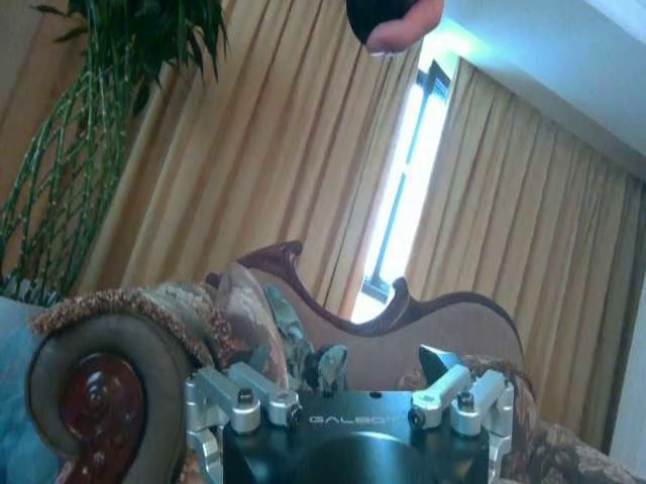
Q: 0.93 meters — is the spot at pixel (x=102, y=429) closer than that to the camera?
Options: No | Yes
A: Yes
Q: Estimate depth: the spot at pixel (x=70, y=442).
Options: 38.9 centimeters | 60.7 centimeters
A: 60.7 centimeters
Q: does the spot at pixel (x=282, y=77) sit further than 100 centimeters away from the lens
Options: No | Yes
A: Yes
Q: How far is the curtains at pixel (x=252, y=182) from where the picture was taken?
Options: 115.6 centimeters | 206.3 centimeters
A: 206.3 centimeters
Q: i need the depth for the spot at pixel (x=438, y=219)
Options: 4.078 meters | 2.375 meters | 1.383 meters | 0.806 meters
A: 2.375 meters
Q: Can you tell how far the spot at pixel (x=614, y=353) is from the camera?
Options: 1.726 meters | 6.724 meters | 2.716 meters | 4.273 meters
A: 2.716 meters
